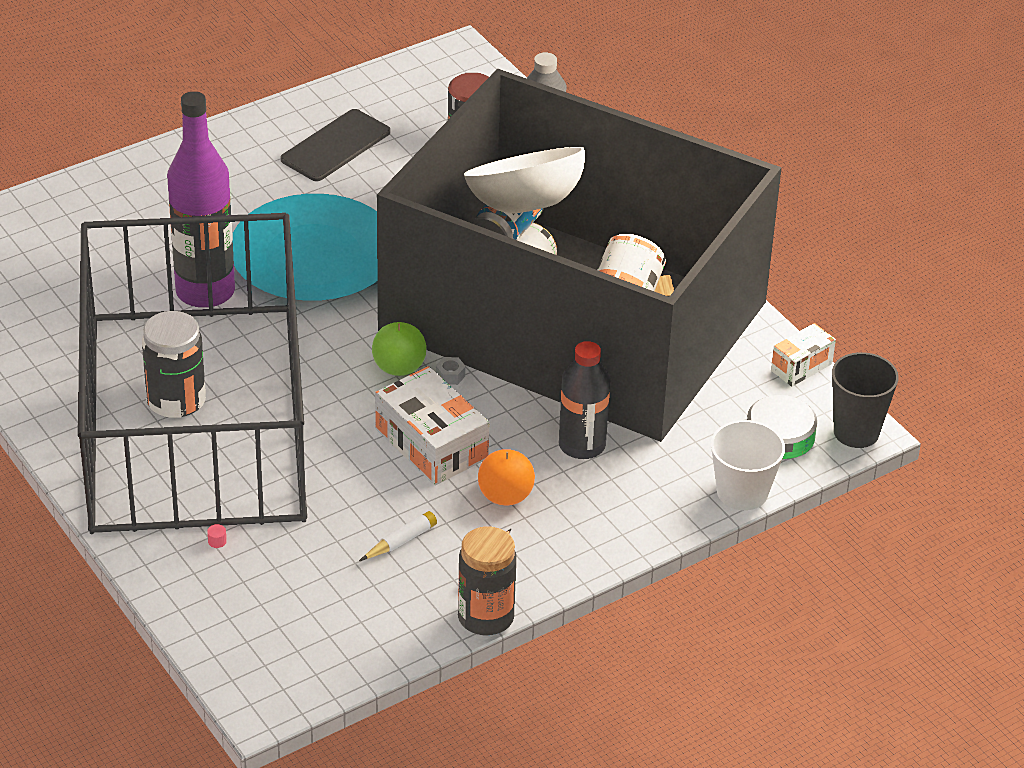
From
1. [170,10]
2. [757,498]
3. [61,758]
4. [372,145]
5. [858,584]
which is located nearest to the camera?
[757,498]

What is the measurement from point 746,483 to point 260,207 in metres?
0.81

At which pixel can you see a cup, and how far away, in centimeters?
(745, 462), 330.8 centimeters

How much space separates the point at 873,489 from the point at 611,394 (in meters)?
1.33

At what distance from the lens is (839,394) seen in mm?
3309

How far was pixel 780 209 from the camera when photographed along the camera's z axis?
512.3 cm

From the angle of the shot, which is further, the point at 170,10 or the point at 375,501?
the point at 170,10

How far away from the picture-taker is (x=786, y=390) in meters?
3.43

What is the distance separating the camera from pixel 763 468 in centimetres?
321.9

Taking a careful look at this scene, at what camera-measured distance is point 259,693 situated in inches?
119.96

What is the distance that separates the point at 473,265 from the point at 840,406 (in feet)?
1.55

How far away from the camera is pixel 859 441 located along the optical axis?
10.994 feet

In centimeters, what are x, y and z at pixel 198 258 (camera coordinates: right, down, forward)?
(-39.2, -15.7, 346.4)

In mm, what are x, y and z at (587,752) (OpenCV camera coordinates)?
(113, 552, 4154)

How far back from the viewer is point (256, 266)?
3.56 metres

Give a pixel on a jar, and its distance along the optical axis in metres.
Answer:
(487, 581), 3.052 metres

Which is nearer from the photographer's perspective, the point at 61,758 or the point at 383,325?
the point at 383,325

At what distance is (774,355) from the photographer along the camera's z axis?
3.44 metres

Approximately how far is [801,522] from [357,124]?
115.6cm
